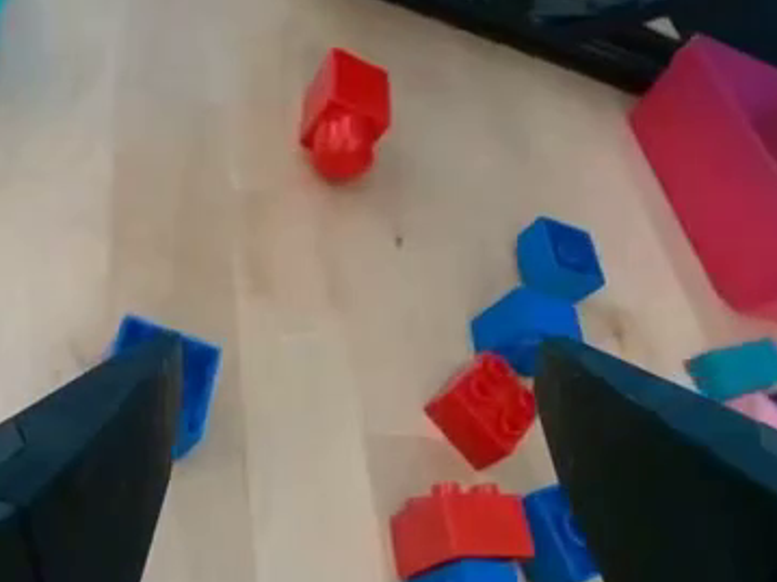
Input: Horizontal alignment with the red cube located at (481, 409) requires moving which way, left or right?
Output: right
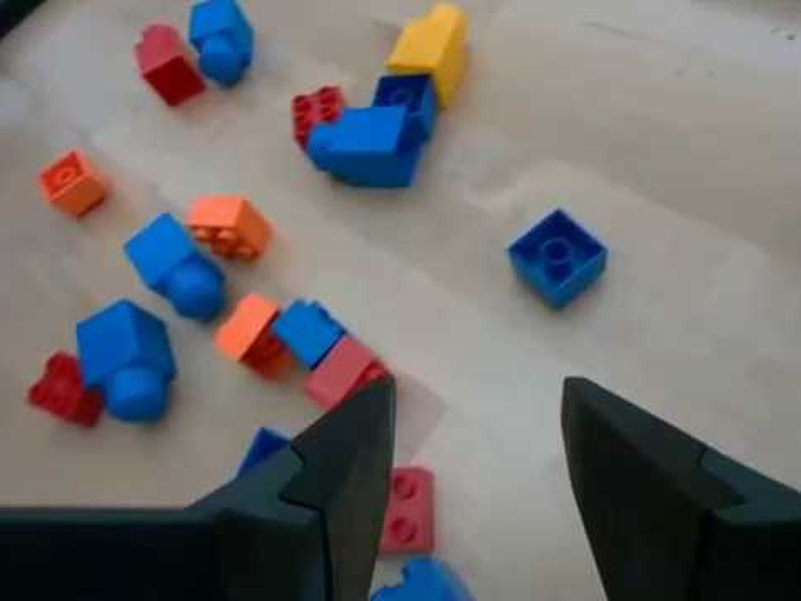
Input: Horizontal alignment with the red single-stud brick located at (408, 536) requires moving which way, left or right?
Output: left
